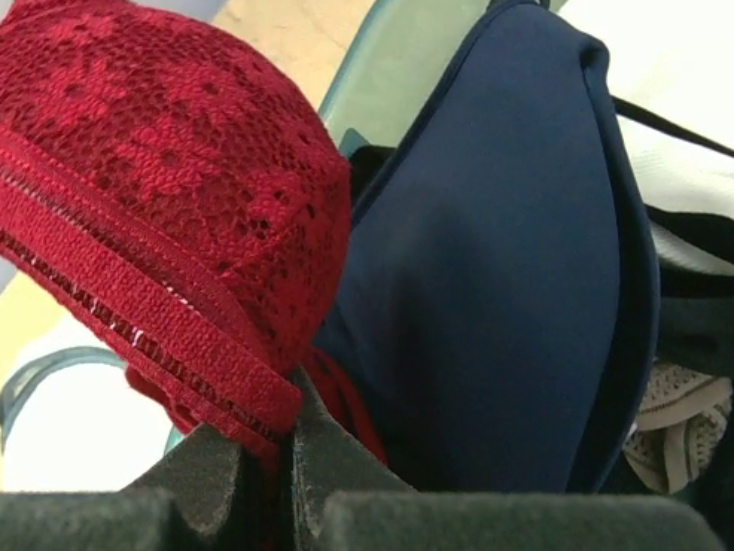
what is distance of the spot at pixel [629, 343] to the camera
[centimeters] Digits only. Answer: 16.1
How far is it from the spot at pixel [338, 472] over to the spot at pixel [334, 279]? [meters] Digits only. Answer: 0.046
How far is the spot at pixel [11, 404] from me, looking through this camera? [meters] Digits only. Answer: 0.378
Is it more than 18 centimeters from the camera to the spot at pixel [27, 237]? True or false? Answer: false
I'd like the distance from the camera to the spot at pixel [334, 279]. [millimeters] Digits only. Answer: 122
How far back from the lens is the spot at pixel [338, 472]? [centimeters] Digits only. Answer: 8.3
